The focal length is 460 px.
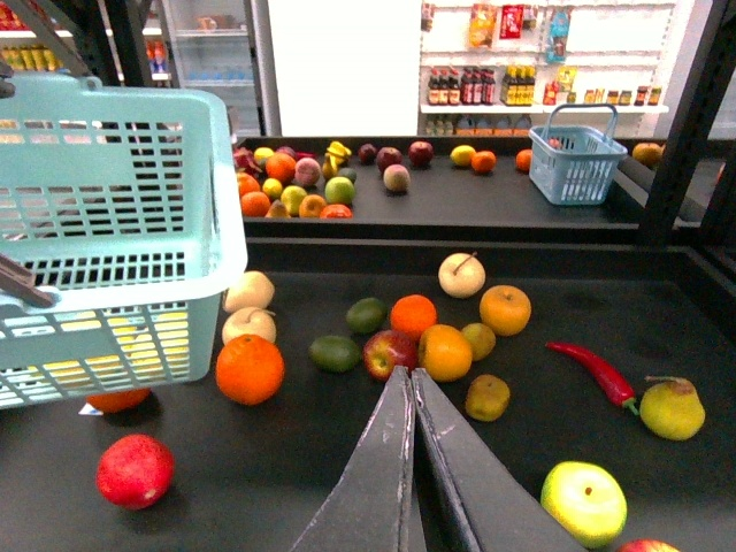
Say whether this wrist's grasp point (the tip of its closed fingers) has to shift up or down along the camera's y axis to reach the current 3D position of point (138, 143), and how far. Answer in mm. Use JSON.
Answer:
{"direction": "up", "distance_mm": 174}

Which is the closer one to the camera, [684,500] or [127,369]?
[127,369]

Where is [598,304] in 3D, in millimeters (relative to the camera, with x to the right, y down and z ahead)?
(439, 43, 869)

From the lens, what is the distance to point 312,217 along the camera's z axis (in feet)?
3.564

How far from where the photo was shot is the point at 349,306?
0.877 meters

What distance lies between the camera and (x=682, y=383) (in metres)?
0.595

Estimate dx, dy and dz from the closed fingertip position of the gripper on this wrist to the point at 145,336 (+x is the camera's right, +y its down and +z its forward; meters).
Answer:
(-0.193, 0.023, 0.279)

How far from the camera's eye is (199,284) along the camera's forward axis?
31.3cm

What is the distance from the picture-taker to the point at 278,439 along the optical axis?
2.014ft

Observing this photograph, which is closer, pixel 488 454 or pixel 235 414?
pixel 488 454

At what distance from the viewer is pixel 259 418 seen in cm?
64.5

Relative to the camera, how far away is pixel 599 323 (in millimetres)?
822

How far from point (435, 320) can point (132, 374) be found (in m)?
0.492

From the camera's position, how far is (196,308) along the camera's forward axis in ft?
1.146

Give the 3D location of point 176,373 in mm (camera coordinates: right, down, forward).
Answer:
(-181, 87, 431)

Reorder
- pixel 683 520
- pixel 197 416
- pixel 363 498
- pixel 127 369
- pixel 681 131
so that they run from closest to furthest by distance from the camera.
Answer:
pixel 363 498, pixel 127 369, pixel 683 520, pixel 197 416, pixel 681 131

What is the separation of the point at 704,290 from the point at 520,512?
998 millimetres

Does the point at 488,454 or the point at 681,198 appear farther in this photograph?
the point at 681,198

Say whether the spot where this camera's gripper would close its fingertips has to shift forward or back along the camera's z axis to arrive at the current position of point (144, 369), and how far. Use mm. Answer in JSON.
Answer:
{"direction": "forward", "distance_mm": 308}

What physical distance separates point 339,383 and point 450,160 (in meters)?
1.213

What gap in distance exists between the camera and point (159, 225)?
571 millimetres

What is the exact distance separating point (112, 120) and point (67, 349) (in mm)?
252

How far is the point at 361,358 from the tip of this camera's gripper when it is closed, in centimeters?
65.6

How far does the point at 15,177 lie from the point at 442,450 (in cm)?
58.1

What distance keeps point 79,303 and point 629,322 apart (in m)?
0.846

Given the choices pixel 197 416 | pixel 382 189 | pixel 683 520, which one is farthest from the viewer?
pixel 382 189

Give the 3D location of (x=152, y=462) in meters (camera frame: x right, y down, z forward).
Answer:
(-0.244, 0.205, 0.514)
